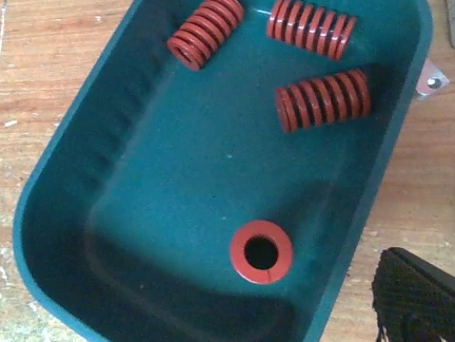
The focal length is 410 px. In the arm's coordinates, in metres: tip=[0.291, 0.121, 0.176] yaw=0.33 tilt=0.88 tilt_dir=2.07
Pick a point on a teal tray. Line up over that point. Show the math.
Teal tray: pixel (161, 173)
Where the gripper would land: (241, 287)
Offset right in the image: about -0.048 m
Offset up in the image: about 0.072 m
Image right, in the arm's axes = (cos(yaw), sin(yaw)) = (cos(0.33), sin(0.33)) = (0.946, 0.324)
Image up, in the arm's axes = (-sin(yaw), cos(yaw)) = (-0.324, 0.946)
Move = offset right * image right + offset up * image up = -0.048 * (0.946, 0.324) + 0.072 * (-0.324, 0.946) = (-0.069, 0.053) m
Goal = tip + move = (0.291, 0.121) + (-0.069, 0.053) = (0.222, 0.174) m
Length of the move = sqrt((-0.069)^2 + 0.053^2) = 0.087 m
Lined up before the move (within 0.02 m)? 0.087 >= 0.02, so no
